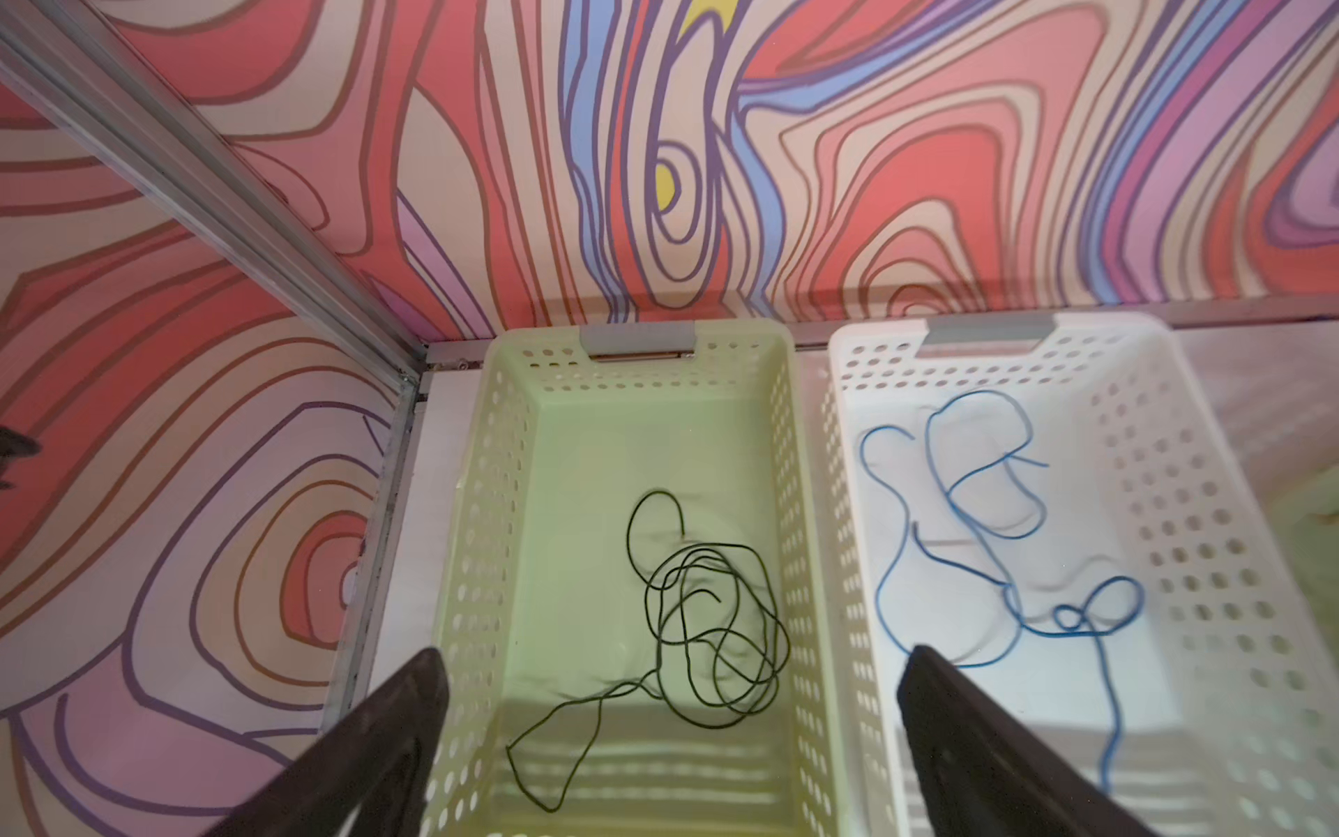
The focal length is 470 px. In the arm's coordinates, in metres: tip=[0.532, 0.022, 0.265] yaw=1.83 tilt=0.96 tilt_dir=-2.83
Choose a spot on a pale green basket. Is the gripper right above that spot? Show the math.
Pale green basket: pixel (588, 431)
Going straight down, the gripper lands at: (693, 678)
Gap right in the image ≈ -0.081 m
Gap up in the image ≈ 0.166 m
Image right, in the arm's axes = (cos(yaw), sin(yaw)) = (cos(1.83), sin(1.83)) = (-0.256, 0.967)
Image up, in the arm's axes = (-sin(yaw), cos(yaw)) = (-0.967, -0.256)
Move = gap right × image right + gap up × image up = -0.081 × (-0.256, 0.967) + 0.166 × (-0.967, -0.256) = (-0.140, -0.121) m
Goal = tip + move = (0.532, 0.022) + (-0.140, -0.121) = (0.392, -0.099) m
Length of the move = √((-0.140)² + (-0.121)²) = 0.185 m
Lined up (within 0.02 m)? 0.185 ≥ 0.02, so no
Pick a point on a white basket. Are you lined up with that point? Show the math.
White basket: pixel (1220, 664)
Going straight down, the gripper lands at: (693, 678)
Gap right in the image ≈ 0.292 m
Gap up in the image ≈ 0.004 m
Image right, in the arm's axes = (cos(yaw), sin(yaw)) = (cos(1.83), sin(1.83)) = (-0.256, 0.967)
Image up, in the arm's axes = (-sin(yaw), cos(yaw)) = (-0.967, -0.256)
Move = gap right × image right + gap up × image up = 0.292 × (-0.256, 0.967) + 0.004 × (-0.967, -0.256) = (-0.079, 0.281) m
Goal = tip + move = (0.532, 0.022) + (-0.079, 0.281) = (0.453, 0.303) m
Length of the move = √((-0.079)² + 0.281²) = 0.292 m
Lined up (within 0.02 m)? 0.292 ≥ 0.02, so no
